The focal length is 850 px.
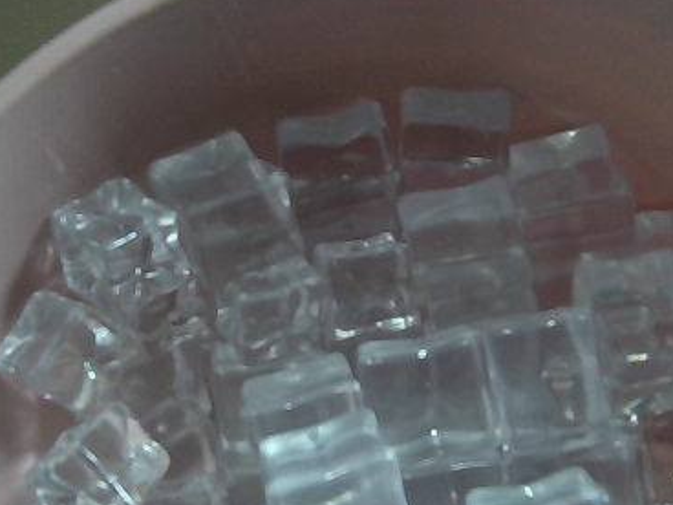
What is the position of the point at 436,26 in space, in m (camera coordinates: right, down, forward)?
(0.018, -0.040, 0.151)

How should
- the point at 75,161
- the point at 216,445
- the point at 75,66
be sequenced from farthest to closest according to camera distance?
the point at 216,445 > the point at 75,161 > the point at 75,66

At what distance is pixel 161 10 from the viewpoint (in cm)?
12.5

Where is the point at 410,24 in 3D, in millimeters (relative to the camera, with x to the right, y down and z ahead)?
(13, -40, 150)

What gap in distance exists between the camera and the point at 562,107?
172 millimetres

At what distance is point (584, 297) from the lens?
0.166 metres

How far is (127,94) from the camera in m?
0.141

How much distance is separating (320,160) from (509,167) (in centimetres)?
3.9

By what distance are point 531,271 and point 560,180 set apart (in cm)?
2.0

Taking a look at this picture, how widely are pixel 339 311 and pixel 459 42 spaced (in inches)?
2.23

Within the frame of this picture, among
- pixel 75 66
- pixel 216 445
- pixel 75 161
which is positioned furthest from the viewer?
pixel 216 445

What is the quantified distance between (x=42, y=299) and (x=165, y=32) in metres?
0.063

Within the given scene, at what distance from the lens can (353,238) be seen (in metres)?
0.172

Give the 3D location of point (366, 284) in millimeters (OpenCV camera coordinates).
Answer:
(6, 6, 170)

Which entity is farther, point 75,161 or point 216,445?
point 216,445

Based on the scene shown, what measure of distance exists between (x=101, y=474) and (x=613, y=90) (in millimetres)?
125

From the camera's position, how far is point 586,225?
0.170 m

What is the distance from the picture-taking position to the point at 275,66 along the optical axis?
155 millimetres

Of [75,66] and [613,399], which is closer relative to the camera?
[75,66]

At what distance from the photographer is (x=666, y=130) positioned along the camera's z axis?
0.538 feet

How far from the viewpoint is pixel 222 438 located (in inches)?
6.69

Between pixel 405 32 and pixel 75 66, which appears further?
pixel 405 32
